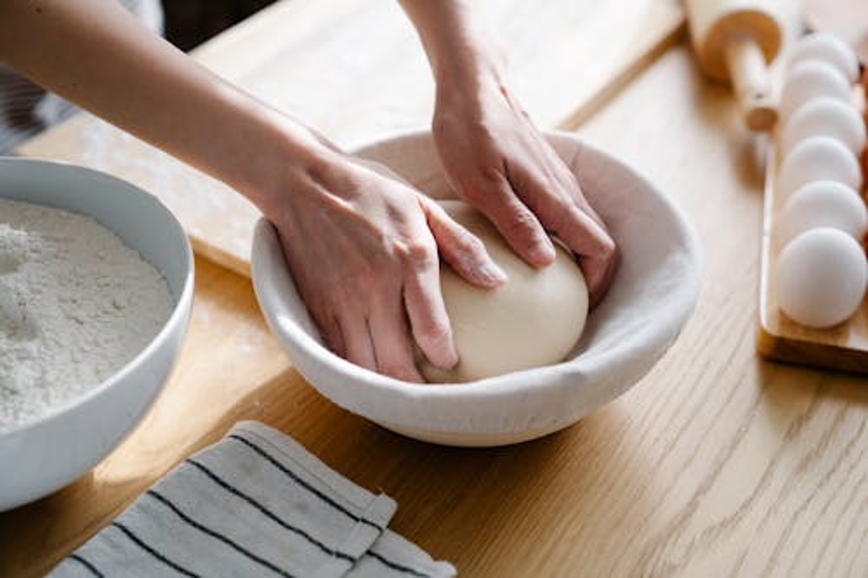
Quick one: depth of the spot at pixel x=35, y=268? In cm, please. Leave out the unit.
67.5

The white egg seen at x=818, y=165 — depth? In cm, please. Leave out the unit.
81.7

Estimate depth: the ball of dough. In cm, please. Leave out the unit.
68.1

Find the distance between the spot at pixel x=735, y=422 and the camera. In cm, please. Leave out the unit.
71.5

